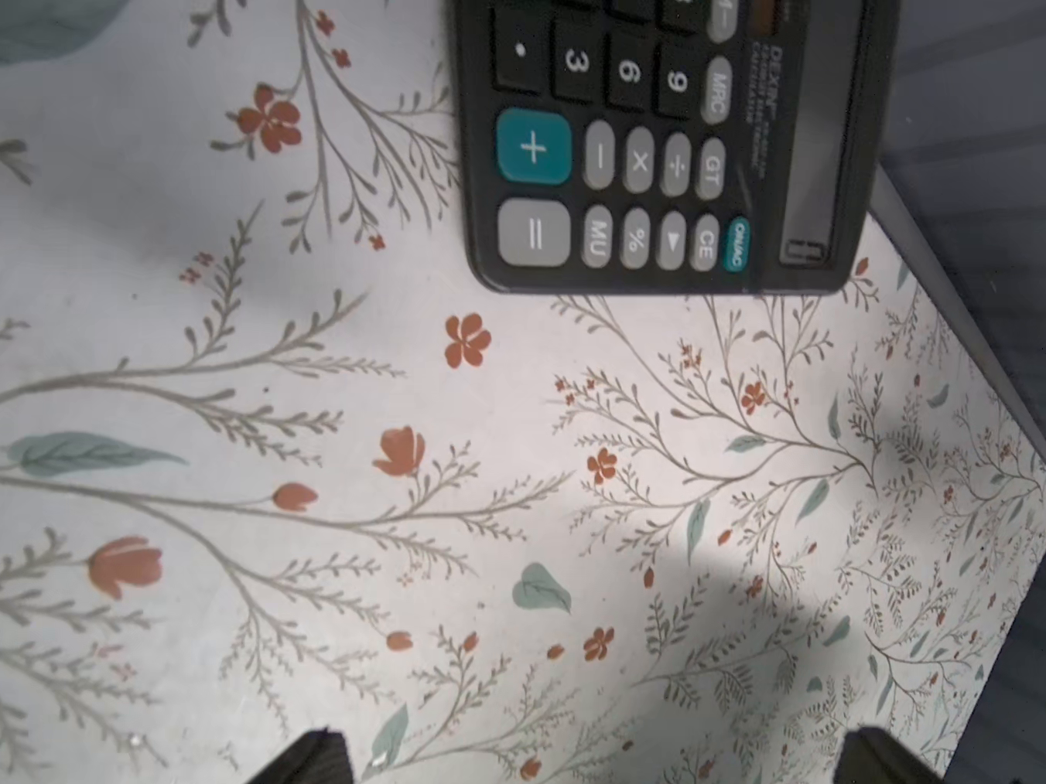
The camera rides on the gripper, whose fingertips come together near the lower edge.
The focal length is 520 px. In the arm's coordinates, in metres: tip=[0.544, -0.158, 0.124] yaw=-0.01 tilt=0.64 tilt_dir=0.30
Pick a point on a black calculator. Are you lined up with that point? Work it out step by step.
Black calculator: at (672, 127)
Going straight down, the gripper lands at: (409, 544)
Error right in the image ≈ 0.087 m
Error up in the image ≈ 0.124 m
Image right, in the arm's axes = (cos(yaw), sin(yaw)) = (cos(-0.01), sin(-0.01)) = (1.000, -0.010)
Image up, in the arm's axes = (-sin(yaw), cos(yaw)) = (0.010, 1.000)
Move = error right · image right + error up · image up = 0.087 · (1.000, -0.010) + 0.124 · (0.010, 1.000) = (0.088, 0.123) m
Goal = tip + move = (0.544, -0.158) + (0.088, 0.123) = (0.632, -0.035) m
Length of the move = √(0.088² + 0.123²) = 0.151 m
Lined up (within 0.02 m)? 0.151 ≥ 0.02, so no
